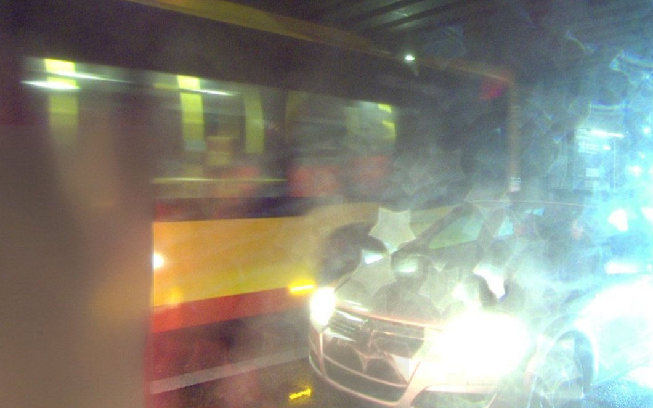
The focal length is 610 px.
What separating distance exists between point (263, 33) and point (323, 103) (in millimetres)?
3416

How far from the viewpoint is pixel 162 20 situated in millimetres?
4684

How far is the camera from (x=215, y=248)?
5125 mm

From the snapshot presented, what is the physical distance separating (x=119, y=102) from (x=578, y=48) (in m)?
16.7

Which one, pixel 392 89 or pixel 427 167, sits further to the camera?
pixel 427 167

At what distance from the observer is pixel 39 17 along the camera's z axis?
4.06 metres

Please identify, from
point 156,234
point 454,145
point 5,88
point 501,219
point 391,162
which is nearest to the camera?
point 5,88

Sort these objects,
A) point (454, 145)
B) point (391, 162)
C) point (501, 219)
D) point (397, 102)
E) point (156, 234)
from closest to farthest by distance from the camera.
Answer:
point (156, 234) → point (501, 219) → point (397, 102) → point (454, 145) → point (391, 162)

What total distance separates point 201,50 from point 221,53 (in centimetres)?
21

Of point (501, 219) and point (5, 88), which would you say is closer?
point (5, 88)

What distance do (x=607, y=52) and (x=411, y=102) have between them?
1455 cm

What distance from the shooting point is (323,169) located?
21.5 ft

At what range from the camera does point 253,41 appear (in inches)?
212

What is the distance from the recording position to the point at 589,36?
1689 centimetres

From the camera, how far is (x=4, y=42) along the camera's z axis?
13.2 feet

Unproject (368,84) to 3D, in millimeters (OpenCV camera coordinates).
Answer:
(439, -1215, 6405)

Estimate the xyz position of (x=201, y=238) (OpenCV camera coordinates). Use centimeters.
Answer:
(-103, 27, 505)

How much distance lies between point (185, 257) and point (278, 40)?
2.02 m

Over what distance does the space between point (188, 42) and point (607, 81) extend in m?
23.0

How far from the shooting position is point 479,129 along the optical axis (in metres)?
7.97

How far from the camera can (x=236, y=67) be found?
525cm

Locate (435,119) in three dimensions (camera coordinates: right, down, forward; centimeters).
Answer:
(135, -101, 754)
